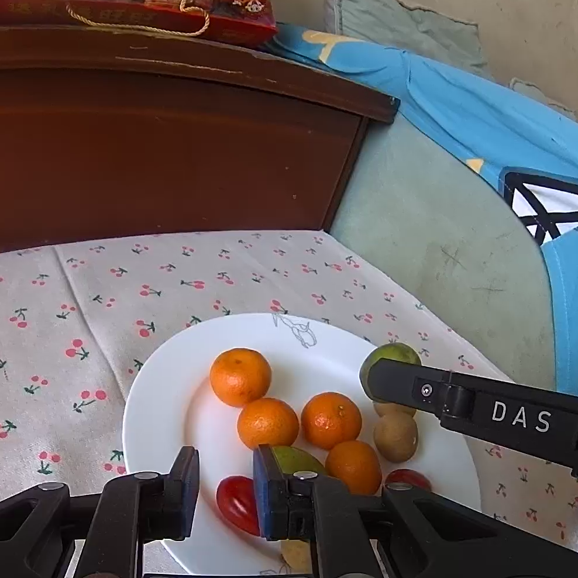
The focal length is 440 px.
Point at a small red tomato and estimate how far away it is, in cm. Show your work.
Pixel: (237, 492)
Endpoints: (233, 475), (239, 529)
Size in pixels = sqrt((239 - 233)**2 + (529 - 475)**2) = 54 px
Real size ~ 2.3 cm
Depth = focal length * real size / size in pixels = 440 * 2.3 / 54 = 18.7 cm
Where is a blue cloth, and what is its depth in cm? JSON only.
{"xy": [520, 143], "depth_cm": 26.9}
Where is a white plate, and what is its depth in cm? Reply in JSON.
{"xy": [172, 407], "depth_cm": 21.9}
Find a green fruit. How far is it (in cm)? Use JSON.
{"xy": [292, 460], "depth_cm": 18.9}
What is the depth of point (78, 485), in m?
0.182
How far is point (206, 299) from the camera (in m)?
0.305
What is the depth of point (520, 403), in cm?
10.5
